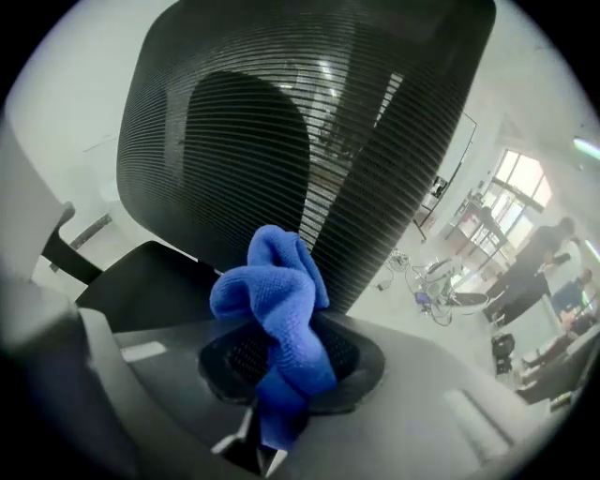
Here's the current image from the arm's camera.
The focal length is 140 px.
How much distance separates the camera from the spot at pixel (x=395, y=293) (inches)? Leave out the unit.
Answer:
36.5
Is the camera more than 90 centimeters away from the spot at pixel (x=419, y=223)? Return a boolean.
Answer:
True
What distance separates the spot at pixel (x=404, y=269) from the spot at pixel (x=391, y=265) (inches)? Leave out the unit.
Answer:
7.2
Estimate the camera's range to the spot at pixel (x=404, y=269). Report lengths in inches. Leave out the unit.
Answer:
43.9
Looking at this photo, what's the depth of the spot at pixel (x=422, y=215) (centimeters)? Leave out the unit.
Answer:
180.4
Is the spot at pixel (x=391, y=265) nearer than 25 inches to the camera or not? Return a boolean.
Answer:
False
